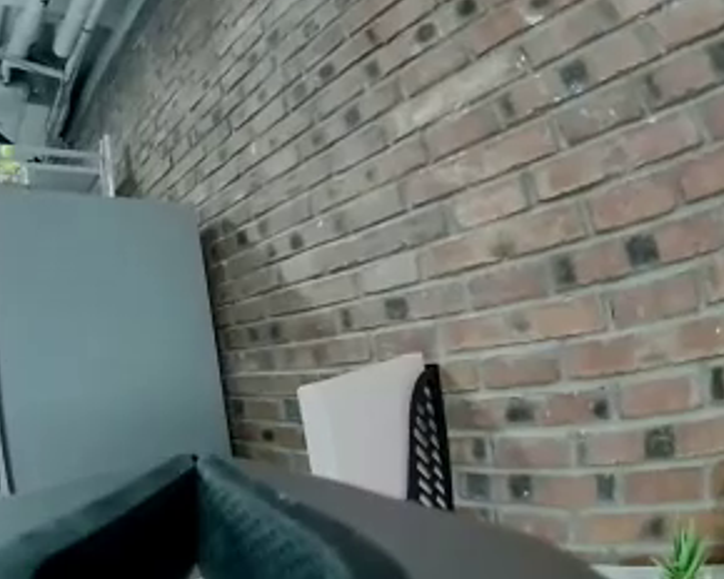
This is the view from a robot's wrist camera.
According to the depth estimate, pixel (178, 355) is 73 cm from the camera.
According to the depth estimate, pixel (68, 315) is 54 cm from the camera.
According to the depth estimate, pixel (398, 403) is 54 cm from the camera.
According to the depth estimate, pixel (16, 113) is 127 cm from the camera.
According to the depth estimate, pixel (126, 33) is 118 cm from the camera.
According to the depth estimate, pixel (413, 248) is 64 cm from the camera.
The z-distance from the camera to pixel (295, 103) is 75 cm.
